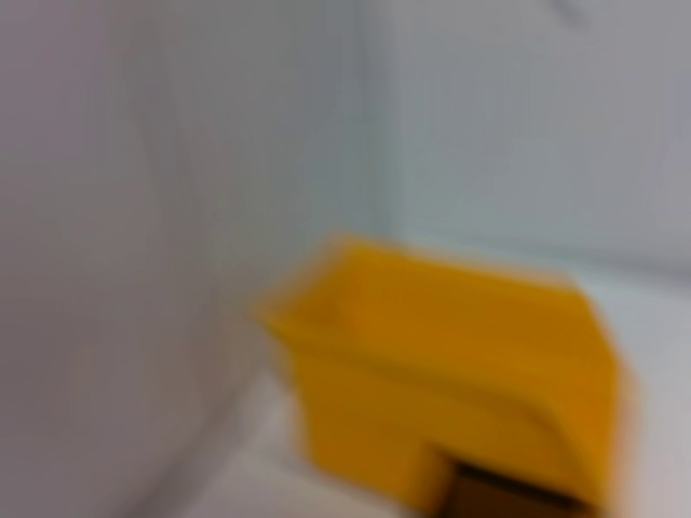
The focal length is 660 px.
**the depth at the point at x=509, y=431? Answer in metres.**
0.380

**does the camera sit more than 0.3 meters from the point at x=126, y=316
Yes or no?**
yes

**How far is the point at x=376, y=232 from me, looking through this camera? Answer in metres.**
0.801

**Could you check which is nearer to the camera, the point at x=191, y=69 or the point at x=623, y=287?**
point at x=191, y=69

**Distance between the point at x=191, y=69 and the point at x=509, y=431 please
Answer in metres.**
0.307

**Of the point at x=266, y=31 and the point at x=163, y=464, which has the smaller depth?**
point at x=163, y=464

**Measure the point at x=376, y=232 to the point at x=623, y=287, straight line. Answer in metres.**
0.282

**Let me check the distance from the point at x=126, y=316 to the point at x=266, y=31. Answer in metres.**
0.259

